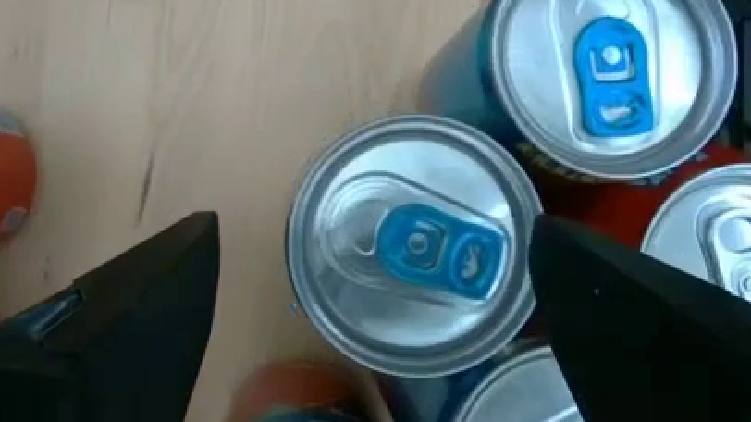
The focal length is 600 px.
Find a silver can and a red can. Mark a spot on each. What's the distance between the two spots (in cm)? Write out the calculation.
Silver can: at (585, 69), depth ≈ 12.3 cm
Red can: at (615, 208), depth ≈ 14.1 cm
Gap across the image ≈ 3.5 cm
Depth gap = 14.1 − 12.3 = 1.8 cm
Straight-line distance = √(gap across the image² + depth gap²) = √(3.5² + 1.8²) = 3.9 cm
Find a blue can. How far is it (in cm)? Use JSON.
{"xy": [487, 417], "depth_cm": 11.7}
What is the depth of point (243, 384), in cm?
24.2
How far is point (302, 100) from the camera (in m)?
0.254
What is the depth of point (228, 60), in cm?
25.5
